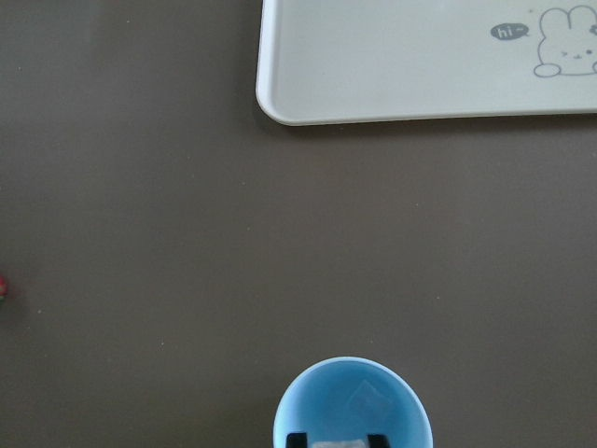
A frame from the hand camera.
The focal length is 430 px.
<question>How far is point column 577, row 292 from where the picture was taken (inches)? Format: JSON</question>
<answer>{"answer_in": 11.2}</answer>
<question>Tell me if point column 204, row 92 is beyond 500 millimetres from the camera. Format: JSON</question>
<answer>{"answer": false}</answer>
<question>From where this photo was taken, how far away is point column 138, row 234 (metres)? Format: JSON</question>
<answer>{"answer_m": 0.355}</answer>
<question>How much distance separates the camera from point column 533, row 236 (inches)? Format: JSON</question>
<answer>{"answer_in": 11.8}</answer>
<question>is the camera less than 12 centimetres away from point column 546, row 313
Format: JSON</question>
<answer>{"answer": false}</answer>
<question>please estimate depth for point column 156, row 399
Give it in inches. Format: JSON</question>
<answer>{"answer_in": 12.4}</answer>
